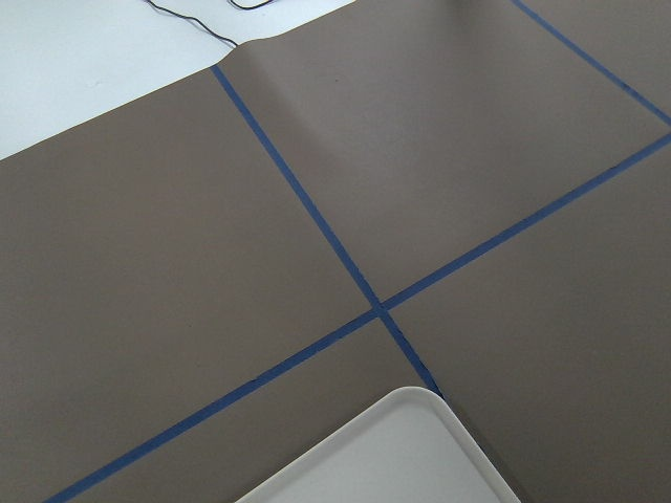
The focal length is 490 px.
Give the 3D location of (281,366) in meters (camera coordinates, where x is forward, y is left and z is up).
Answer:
(0.446, 0.050, -0.102)

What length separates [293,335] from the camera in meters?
0.459

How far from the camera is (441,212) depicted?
511mm

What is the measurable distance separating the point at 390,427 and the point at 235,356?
0.154 m

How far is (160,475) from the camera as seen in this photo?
1.343ft

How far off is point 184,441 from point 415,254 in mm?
275

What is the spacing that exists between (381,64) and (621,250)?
0.353 meters

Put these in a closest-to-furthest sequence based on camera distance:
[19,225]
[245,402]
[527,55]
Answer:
[245,402] < [19,225] < [527,55]

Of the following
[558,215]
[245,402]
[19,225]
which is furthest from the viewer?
[19,225]

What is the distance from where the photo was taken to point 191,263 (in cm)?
50.1

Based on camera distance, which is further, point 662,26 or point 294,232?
point 662,26

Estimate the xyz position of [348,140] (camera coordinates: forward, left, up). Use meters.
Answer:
(0.562, -0.014, 0.131)

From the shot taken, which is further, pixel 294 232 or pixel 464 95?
pixel 464 95

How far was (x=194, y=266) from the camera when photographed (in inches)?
19.65

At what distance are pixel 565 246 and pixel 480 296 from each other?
103 mm

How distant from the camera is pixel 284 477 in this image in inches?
15.74

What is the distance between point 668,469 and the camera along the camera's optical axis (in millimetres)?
388

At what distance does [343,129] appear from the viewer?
0.571 meters

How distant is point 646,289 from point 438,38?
1.284 ft

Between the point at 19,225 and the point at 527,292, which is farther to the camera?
the point at 19,225

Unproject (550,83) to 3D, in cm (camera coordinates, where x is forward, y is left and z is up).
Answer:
(58.4, -25.8, 20.5)

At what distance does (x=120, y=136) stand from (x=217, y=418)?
36.1 cm

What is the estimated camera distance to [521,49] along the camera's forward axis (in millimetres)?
613
